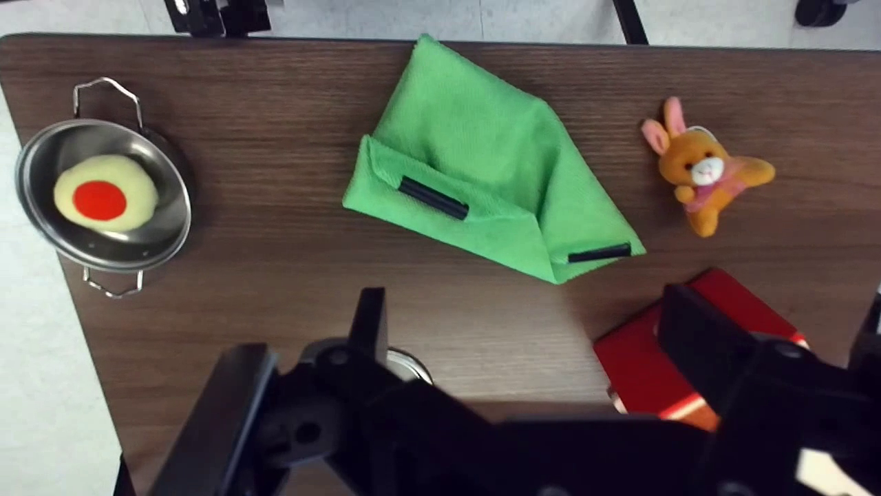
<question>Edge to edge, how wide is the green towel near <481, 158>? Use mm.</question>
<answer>105 millimetres, roughly.</answer>
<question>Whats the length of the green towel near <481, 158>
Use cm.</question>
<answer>I'd say 18.8 centimetres.</answer>
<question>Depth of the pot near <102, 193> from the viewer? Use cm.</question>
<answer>Estimated at 32.2 centimetres.</answer>
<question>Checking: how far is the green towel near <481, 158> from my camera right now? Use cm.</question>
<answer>Close to 32.8 centimetres.</answer>
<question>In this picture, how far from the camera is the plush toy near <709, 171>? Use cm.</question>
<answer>Maybe 30.1 centimetres.</answer>
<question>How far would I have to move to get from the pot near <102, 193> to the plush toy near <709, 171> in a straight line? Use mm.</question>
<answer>The distance is about 376 millimetres.</answer>
